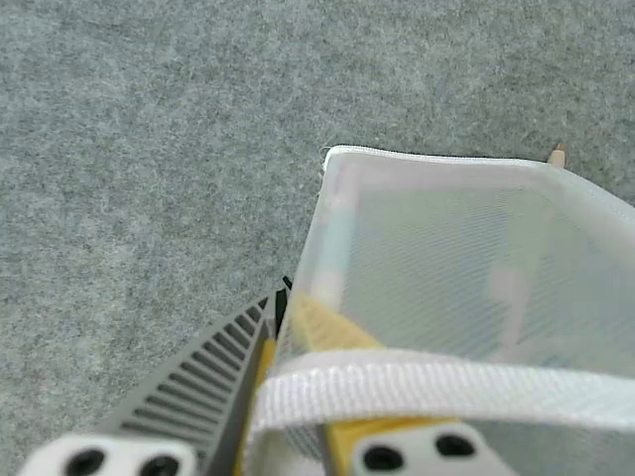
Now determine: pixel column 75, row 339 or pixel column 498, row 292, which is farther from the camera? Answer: My answer is pixel column 75, row 339.
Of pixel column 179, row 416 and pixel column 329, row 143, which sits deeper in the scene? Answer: Pixel column 329, row 143, it's more distant.
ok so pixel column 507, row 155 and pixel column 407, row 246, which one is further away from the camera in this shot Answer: My answer is pixel column 507, row 155.
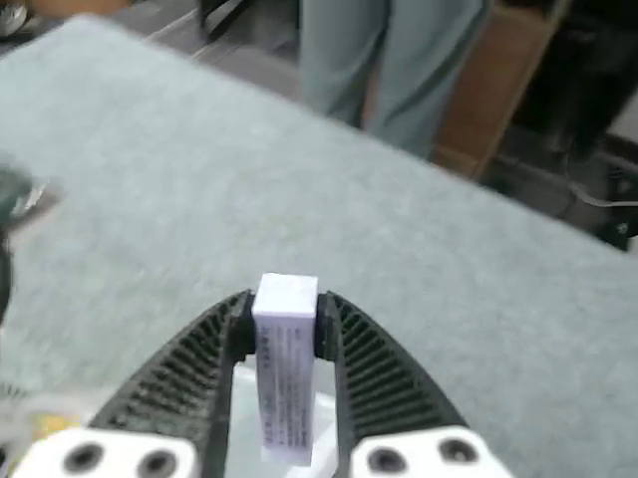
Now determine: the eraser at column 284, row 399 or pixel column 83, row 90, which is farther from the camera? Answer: My answer is pixel column 83, row 90.
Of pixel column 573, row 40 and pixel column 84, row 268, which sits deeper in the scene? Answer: Pixel column 573, row 40, it's more distant.
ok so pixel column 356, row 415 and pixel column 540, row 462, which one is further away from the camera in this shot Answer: My answer is pixel column 540, row 462.
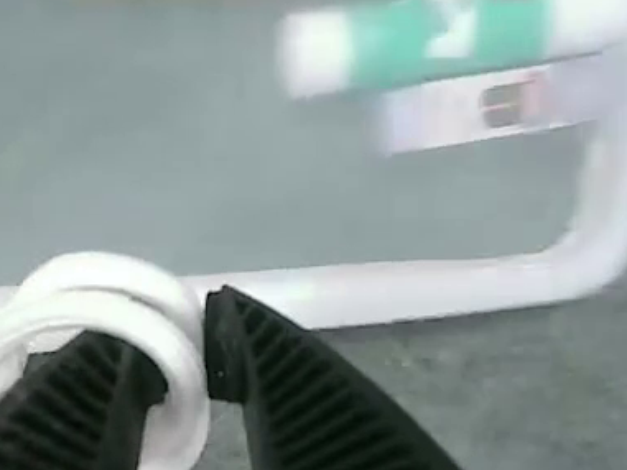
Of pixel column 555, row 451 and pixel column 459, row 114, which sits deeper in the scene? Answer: Pixel column 555, row 451, it's more distant.
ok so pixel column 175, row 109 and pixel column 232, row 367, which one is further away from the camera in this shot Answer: My answer is pixel column 175, row 109.
